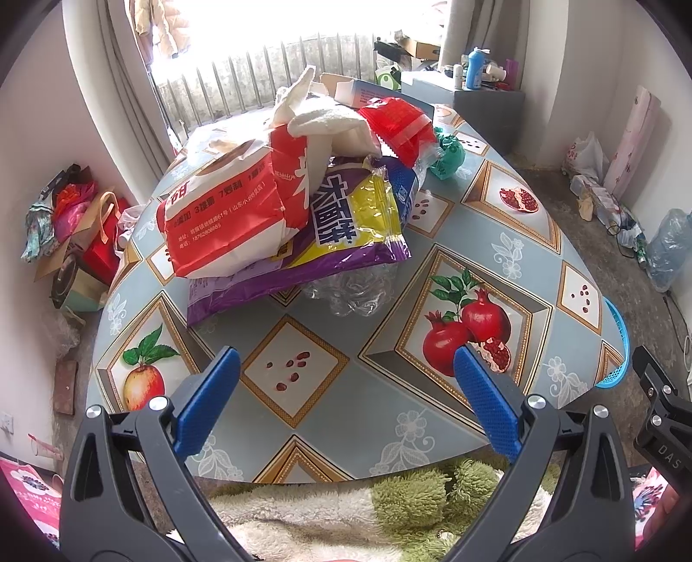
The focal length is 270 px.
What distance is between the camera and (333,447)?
15.5cm

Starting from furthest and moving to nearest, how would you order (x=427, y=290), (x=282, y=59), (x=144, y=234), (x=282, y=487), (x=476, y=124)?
(x=282, y=59) > (x=476, y=124) > (x=144, y=234) > (x=427, y=290) > (x=282, y=487)

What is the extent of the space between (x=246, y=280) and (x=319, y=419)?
0.112 meters

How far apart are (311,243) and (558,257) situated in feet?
0.860

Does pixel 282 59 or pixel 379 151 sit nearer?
pixel 379 151

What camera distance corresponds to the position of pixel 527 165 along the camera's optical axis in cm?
112.5

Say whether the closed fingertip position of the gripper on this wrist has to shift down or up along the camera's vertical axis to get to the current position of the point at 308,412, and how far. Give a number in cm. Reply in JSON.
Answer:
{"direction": "down", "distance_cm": 6.3}

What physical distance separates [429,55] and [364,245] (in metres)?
1.693

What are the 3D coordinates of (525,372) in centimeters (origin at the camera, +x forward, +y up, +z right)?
(16.7, -7.8, 14.1)

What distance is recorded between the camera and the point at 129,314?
22.5cm

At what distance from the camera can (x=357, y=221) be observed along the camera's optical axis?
166mm

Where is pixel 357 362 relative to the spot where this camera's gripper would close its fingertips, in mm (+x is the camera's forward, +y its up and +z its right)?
(61, -30, 7)

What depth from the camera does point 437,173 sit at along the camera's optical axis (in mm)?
298

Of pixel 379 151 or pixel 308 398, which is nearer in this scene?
pixel 308 398

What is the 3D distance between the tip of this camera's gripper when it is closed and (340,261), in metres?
0.051

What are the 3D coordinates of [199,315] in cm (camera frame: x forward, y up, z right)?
(20.6, -3.5, -13.1)

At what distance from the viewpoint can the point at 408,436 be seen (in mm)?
154

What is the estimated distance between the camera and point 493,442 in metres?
0.065

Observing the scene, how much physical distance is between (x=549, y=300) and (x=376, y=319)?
170 millimetres

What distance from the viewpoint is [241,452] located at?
152mm

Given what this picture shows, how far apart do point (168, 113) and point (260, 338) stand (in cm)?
263.3

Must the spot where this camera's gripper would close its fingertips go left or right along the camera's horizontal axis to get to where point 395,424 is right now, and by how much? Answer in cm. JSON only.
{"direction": "right", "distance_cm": 3.2}

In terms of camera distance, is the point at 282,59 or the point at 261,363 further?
the point at 282,59

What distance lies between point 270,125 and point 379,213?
0.369ft

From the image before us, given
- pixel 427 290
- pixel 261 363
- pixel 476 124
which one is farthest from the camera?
pixel 476 124

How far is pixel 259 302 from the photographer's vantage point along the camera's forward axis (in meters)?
0.228

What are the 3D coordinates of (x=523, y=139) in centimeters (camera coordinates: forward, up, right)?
(109.8, 75.4, 97.0)
